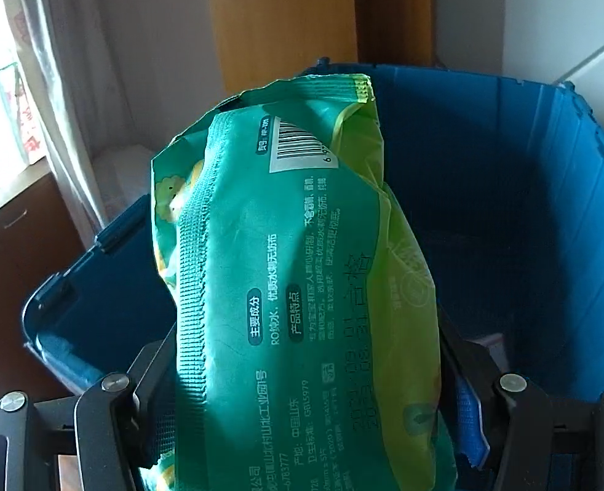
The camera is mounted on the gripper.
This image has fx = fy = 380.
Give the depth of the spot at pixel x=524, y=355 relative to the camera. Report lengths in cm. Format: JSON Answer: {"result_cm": 41.3}
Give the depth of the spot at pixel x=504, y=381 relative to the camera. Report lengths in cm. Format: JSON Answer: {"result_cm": 7.4}
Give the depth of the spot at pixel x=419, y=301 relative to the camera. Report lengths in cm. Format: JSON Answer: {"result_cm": 8.9}
